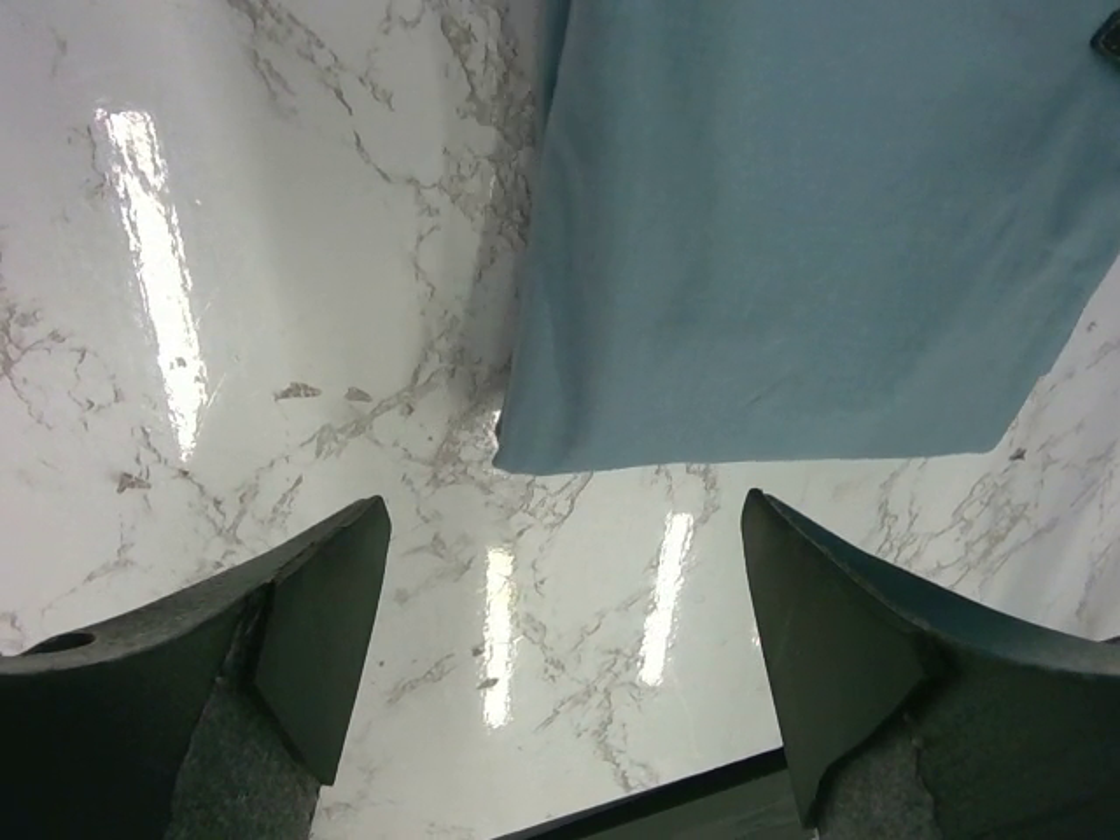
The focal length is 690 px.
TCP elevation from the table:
0.116 meters.
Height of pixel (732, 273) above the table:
0.024 meters.
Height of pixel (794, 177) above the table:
0.023 meters.
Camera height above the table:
0.228 meters.
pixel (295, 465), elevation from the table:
0.000 meters.
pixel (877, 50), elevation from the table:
0.021 meters.
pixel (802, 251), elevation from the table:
0.023 meters.
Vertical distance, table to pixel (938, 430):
0.021 meters.
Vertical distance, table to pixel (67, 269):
0.000 meters.
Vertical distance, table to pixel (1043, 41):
0.021 meters.
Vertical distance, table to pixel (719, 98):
0.023 meters.
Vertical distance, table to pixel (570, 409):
0.022 meters.
